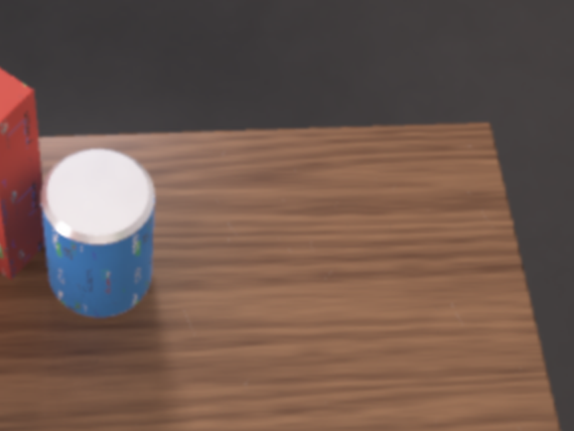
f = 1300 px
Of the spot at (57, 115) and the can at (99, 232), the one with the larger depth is the spot at (57, 115).
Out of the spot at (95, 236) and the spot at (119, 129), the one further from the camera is the spot at (119, 129).
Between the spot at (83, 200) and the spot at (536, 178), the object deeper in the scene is the spot at (536, 178).
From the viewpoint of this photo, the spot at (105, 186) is 2.7 feet away.
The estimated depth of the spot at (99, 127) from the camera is 6.2 feet.
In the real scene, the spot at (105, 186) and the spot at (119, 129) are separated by 3.5 feet, point to point.
